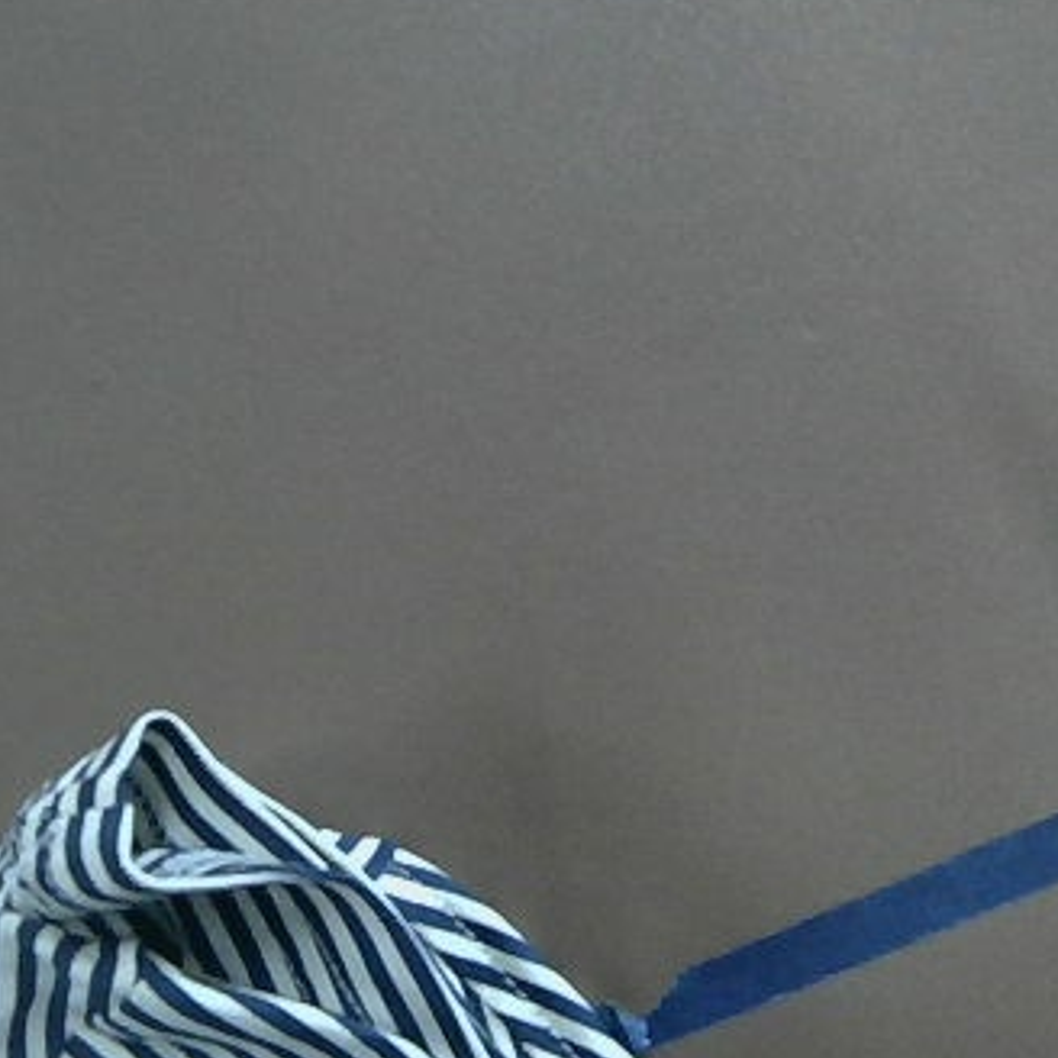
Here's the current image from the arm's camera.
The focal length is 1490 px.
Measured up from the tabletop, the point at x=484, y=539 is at 0.000 metres.
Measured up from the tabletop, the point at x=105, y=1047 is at 0.035 metres.
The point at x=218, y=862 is 0.036 metres above the tabletop.
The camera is 0.252 metres above the tabletop.
